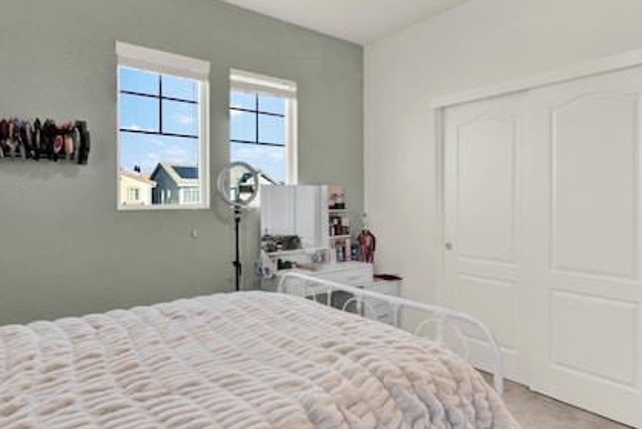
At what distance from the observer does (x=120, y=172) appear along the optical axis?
290 centimetres

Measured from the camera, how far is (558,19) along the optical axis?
2508 millimetres

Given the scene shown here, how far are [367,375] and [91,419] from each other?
66 cm

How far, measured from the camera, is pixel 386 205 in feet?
12.5

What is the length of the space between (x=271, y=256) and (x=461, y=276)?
1432 millimetres

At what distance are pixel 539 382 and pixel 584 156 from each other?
1440 mm

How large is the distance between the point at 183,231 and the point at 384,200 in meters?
1.65

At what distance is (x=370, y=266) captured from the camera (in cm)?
366

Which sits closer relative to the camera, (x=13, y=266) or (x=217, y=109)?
(x=13, y=266)

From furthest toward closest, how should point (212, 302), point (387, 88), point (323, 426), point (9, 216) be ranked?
point (387, 88)
point (9, 216)
point (212, 302)
point (323, 426)

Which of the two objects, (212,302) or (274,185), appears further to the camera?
(274,185)

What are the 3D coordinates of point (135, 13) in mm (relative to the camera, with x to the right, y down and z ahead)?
(-1138, -1262, 2874)

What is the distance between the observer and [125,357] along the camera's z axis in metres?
1.48

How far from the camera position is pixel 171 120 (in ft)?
10.2

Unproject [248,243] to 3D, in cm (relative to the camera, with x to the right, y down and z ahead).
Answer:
(-52, 21, 338)

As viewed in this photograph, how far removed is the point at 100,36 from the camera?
109 inches

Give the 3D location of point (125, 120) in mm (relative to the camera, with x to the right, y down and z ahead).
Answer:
(-1211, -595, 2930)

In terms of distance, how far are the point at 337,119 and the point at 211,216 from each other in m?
1.38

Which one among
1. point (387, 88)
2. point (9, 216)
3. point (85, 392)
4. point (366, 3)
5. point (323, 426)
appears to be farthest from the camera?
point (387, 88)

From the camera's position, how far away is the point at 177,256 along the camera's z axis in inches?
121

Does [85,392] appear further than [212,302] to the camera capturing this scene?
No

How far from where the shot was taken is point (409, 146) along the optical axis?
359 cm

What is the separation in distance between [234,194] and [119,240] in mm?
769
